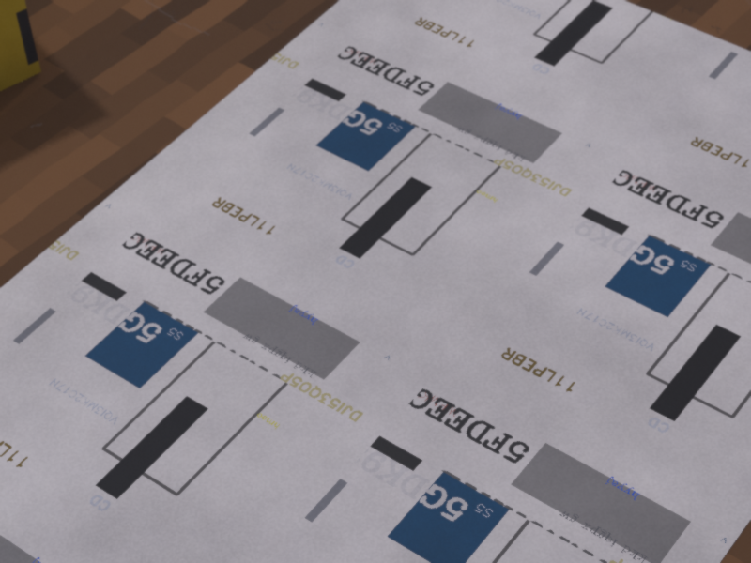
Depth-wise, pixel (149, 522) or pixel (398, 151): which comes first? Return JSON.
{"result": "pixel (149, 522)"}

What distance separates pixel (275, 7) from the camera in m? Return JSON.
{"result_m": 0.570}

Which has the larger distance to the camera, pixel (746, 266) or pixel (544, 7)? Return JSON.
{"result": "pixel (544, 7)"}

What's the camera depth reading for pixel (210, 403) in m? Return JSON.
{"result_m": 0.456}

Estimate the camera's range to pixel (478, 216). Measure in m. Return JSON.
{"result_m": 0.501}

